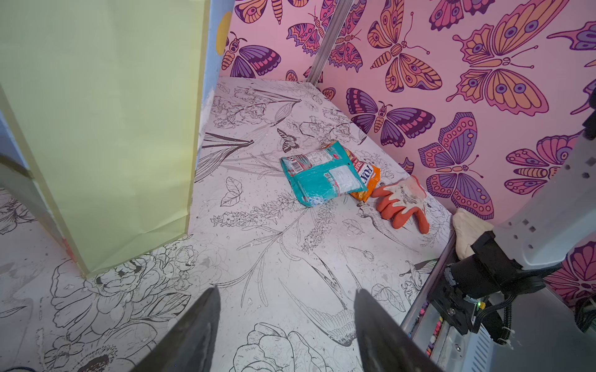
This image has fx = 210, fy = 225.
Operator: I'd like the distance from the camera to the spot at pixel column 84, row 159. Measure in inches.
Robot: 6.0
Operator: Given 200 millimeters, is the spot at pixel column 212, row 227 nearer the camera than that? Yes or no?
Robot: No.
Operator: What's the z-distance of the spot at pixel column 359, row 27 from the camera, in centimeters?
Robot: 75.0
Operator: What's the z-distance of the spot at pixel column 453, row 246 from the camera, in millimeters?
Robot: 513
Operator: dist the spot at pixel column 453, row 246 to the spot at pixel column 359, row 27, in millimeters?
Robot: 724
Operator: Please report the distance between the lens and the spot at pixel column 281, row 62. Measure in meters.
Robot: 0.787
